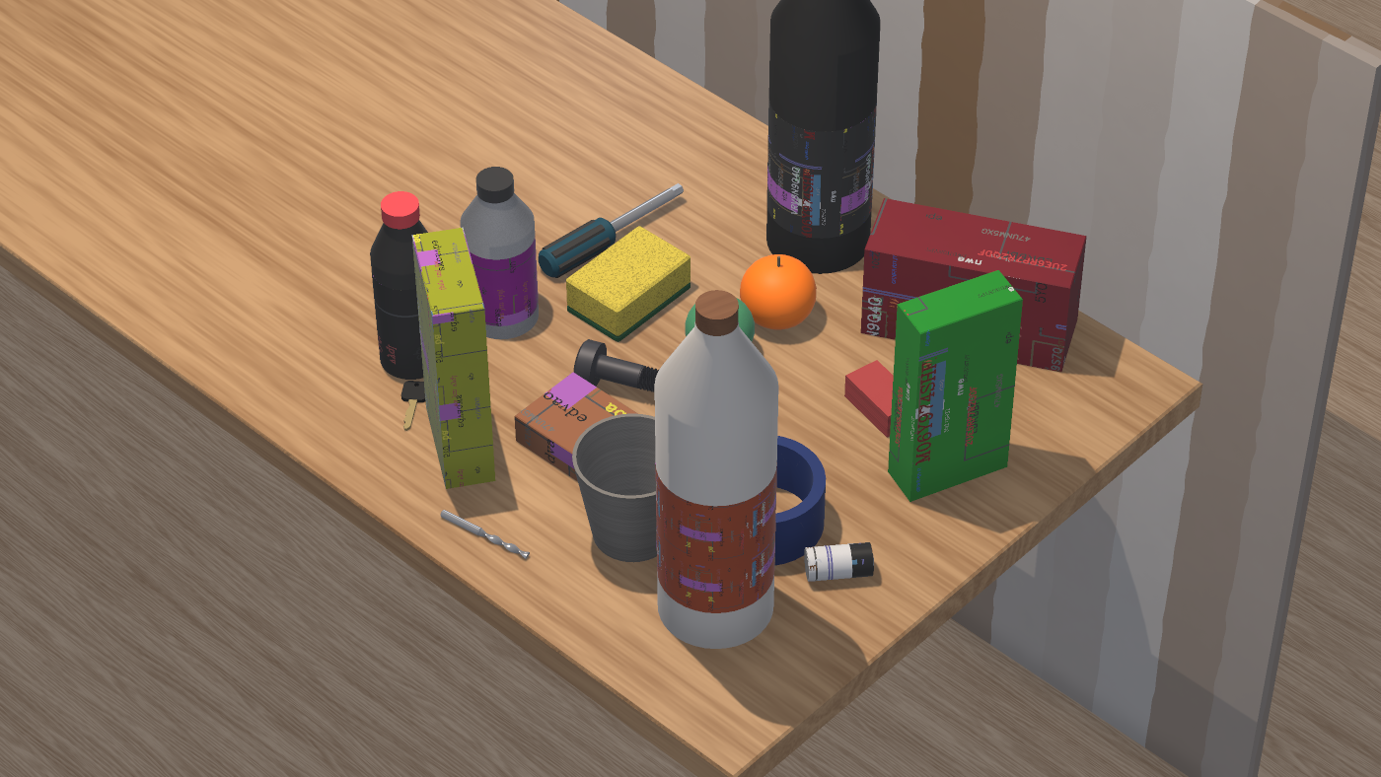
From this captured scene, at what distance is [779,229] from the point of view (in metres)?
2.766

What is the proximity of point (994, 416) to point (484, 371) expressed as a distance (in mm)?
396

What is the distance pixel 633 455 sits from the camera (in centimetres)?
256.0

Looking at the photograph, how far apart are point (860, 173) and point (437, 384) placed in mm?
423

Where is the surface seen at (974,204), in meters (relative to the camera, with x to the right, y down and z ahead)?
(0.261, -0.169, 3.058)

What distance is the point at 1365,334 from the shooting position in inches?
147.71

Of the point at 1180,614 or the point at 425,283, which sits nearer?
the point at 425,283

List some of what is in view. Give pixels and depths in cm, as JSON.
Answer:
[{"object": "block", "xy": [872, 393], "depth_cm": 264.4}, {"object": "box", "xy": [968, 250], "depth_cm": 266.0}]

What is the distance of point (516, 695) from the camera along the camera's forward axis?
3.375 metres

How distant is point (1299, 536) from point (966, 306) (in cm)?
65.5

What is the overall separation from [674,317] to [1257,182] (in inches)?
19.73

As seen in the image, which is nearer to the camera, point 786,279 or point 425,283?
point 425,283

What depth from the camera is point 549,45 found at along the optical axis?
299.9 centimetres

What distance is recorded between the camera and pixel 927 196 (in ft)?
10.174

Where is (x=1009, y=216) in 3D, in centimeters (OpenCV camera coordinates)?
(29.1, -15.7, 303.1)

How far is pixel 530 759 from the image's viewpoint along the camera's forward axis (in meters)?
3.315

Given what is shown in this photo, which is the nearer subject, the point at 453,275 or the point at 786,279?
the point at 453,275

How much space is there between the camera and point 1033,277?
2637 millimetres
